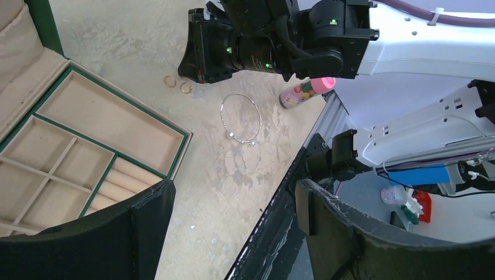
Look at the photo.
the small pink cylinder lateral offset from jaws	Right: 142 millimeters.
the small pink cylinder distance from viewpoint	523 millimeters.
